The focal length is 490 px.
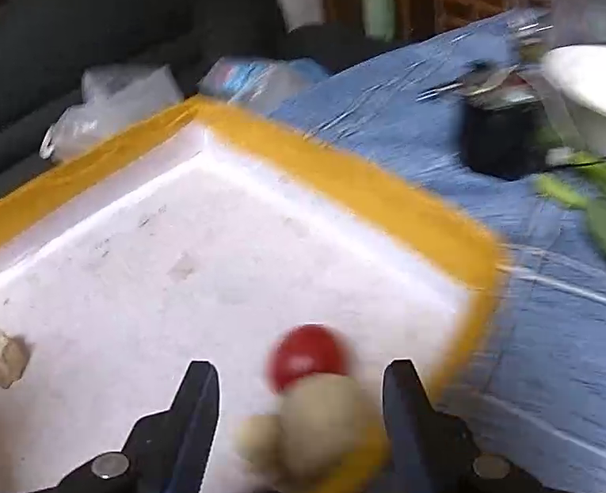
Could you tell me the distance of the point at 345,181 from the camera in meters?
0.25

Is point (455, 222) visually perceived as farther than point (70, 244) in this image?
No

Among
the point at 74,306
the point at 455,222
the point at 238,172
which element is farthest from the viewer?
the point at 238,172

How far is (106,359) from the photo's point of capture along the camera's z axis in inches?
8.32

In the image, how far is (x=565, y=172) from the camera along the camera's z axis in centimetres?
27.2

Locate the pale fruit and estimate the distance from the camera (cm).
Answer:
[319,432], 15.2 cm

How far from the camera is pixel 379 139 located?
333 millimetres

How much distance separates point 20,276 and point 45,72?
2.349 ft

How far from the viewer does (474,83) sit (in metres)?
0.27

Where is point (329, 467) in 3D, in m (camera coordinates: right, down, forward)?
(0.009, 0.072, 0.148)

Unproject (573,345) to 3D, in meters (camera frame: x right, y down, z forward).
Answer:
(0.123, 0.044, 0.195)

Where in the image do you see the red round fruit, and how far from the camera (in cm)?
[309,354], 17.8 cm

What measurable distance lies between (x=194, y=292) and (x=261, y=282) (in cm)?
3.4

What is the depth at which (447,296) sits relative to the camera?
0.22 metres

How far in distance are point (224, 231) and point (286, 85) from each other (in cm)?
62.3

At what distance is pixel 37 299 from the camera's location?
0.786 ft

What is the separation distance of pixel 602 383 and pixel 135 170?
0.937 ft

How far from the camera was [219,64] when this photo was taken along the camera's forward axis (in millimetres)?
874

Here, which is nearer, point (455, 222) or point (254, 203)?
point (455, 222)
